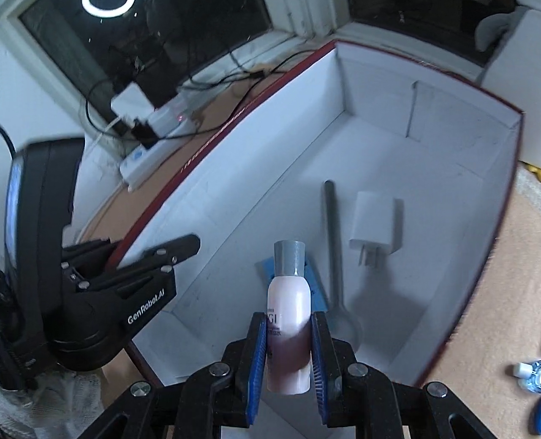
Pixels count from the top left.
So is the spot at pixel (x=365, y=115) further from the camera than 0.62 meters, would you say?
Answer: no
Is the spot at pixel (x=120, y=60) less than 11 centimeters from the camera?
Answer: no
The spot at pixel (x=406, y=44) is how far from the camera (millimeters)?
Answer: approximately 334 millimeters
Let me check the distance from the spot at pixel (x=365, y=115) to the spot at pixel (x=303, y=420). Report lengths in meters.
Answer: approximately 0.312 meters
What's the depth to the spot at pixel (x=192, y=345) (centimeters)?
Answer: approximately 19.9 centimeters
